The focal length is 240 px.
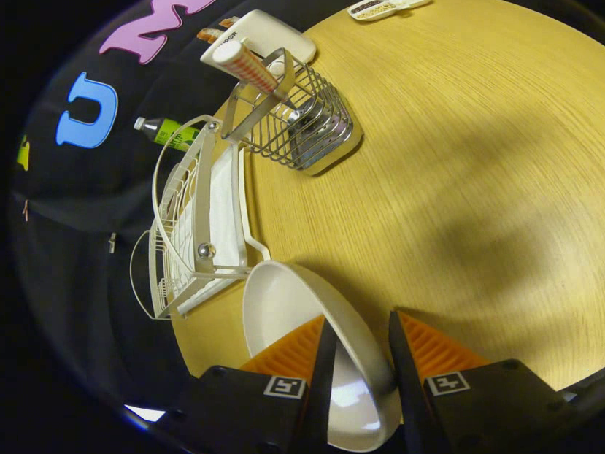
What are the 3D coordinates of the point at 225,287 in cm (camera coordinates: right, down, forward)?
(-10.7, 9.2, 30.5)

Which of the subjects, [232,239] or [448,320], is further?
[232,239]

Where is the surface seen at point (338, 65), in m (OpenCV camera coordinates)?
(0.030, -0.239, 0.241)

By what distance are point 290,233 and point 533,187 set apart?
0.204 meters

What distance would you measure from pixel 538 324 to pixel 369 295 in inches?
4.58

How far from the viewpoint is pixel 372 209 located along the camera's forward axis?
0.166 metres

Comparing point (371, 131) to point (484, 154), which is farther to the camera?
point (371, 131)

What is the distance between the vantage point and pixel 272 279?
8.21 inches

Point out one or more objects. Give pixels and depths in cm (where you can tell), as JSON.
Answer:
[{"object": "white plate", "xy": [286, 301]}, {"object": "wire basket", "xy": [297, 125]}, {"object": "wooden table", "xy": [509, 170], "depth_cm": 9.7}, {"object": "white dish rack", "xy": [195, 228], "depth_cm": 20.7}]

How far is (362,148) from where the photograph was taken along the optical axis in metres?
0.182

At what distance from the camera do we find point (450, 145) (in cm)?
12.7

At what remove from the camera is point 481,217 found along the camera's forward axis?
0.108 meters

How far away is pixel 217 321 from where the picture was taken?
1.054 ft

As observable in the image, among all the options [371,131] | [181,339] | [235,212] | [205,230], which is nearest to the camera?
[371,131]

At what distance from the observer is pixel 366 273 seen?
6.38 inches

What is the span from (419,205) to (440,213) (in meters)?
0.016

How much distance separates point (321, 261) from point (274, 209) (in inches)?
3.73

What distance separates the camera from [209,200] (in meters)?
0.239
